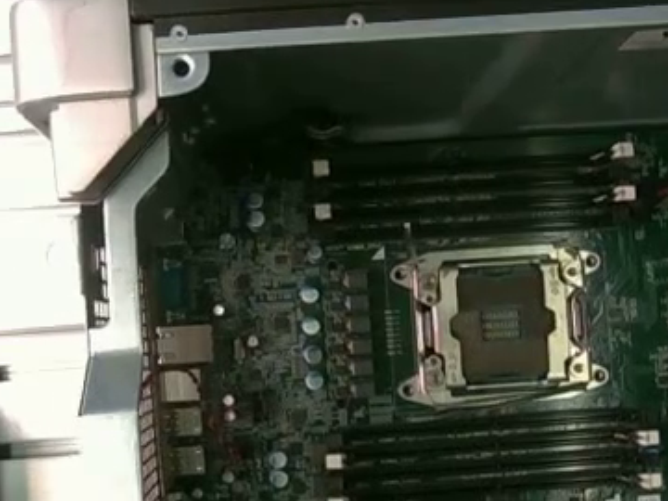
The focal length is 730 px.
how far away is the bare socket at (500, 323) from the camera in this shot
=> About 35.9 cm
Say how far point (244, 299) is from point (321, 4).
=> About 17.1 cm
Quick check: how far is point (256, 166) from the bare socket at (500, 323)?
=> About 14.1 cm
